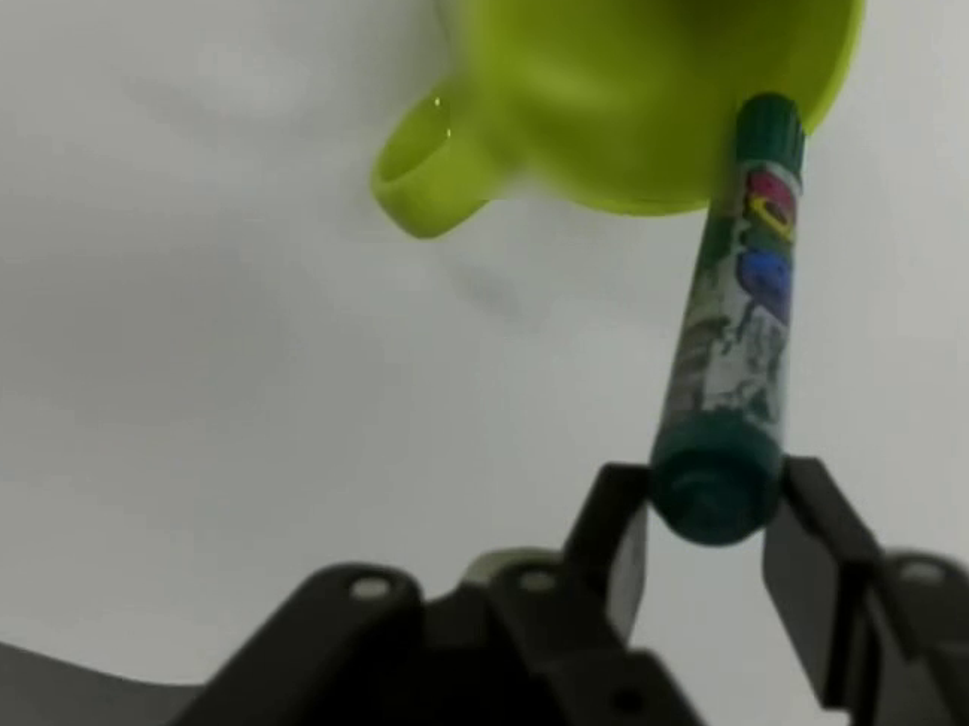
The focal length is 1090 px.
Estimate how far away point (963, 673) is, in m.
0.100
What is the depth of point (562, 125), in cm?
29.7
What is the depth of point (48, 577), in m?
0.379
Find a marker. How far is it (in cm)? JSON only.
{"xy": [719, 433], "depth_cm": 15.4}
